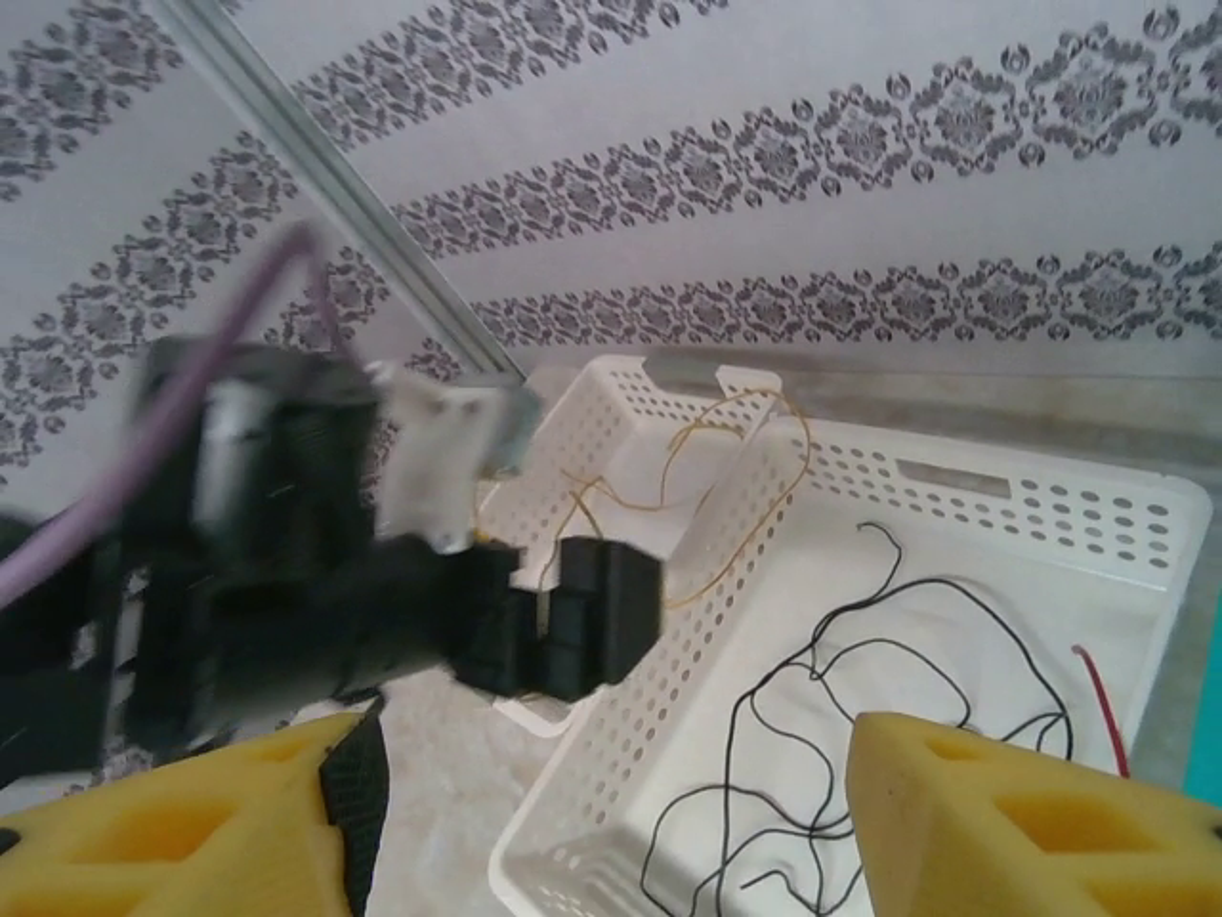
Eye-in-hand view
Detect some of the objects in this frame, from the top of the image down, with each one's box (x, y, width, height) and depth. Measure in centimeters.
- white plastic basket: [477, 357, 304, 380], 70.3 cm
- white plastic basket: [489, 418, 723, 499], 41.5 cm

